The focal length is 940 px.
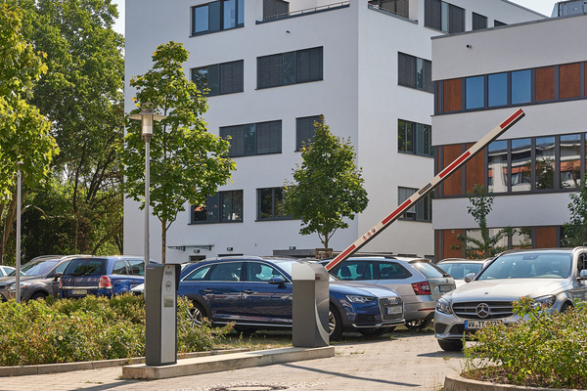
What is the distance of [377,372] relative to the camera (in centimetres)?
1176

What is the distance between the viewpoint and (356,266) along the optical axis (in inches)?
797

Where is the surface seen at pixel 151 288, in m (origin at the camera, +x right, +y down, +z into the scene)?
(-1.71, 1.13, 11.30)

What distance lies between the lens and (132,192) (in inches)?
1181

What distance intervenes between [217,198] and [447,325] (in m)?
33.2

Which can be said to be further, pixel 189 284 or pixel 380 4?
pixel 380 4

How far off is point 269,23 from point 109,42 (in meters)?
13.8

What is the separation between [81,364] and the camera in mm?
12383

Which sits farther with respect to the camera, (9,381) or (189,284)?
(189,284)

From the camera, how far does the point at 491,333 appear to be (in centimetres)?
943

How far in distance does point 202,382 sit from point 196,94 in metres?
20.7

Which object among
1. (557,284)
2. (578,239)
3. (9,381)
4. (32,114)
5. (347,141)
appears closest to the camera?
(9,381)

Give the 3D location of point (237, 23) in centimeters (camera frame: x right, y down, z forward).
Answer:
(-280, -855, 4669)

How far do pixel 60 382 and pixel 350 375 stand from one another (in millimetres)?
3461

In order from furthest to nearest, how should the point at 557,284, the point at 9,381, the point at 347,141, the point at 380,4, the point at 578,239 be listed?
the point at 380,4 → the point at 347,141 → the point at 578,239 → the point at 557,284 → the point at 9,381

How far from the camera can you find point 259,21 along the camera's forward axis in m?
45.6

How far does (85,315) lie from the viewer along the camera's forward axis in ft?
47.2

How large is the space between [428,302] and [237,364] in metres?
7.98

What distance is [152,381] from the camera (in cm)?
1092

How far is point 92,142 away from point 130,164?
2662 cm

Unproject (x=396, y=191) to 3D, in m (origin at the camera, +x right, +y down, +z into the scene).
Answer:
(4.81, -0.20, 43.66)

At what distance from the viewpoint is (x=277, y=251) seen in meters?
44.0

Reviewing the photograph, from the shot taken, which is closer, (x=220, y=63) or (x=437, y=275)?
(x=437, y=275)
